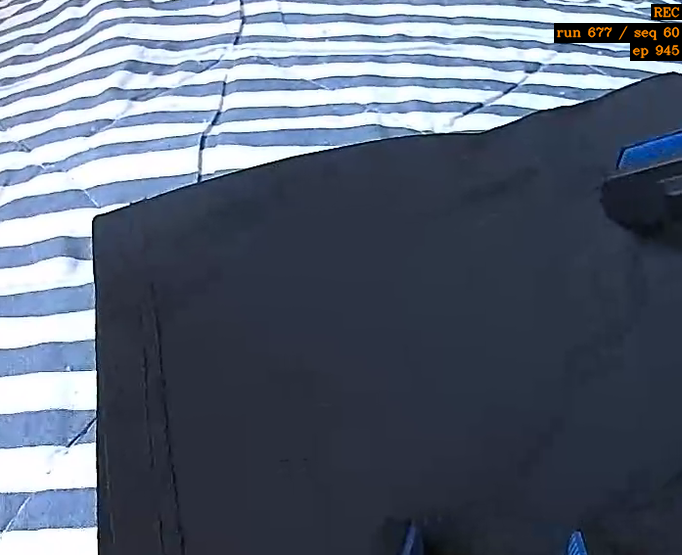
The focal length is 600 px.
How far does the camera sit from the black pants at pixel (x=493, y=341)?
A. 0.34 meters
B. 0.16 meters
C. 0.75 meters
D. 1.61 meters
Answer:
B. 0.16 meters
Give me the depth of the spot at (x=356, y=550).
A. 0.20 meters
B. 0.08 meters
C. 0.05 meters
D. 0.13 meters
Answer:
D. 0.13 meters
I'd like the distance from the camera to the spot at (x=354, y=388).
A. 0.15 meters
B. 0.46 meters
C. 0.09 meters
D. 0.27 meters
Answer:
A. 0.15 meters
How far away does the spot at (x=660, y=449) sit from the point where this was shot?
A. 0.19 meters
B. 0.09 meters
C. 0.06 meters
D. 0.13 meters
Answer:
D. 0.13 meters
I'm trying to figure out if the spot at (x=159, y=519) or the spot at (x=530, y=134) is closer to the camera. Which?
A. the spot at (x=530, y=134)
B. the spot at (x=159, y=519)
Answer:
B. the spot at (x=159, y=519)
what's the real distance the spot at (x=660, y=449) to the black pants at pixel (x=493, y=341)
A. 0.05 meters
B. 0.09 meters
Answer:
A. 0.05 meters
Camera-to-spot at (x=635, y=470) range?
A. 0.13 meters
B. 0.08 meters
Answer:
A. 0.13 meters
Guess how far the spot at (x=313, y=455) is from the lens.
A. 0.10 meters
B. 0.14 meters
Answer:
B. 0.14 meters
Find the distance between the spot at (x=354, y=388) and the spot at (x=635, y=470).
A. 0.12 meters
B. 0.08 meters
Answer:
B. 0.08 meters
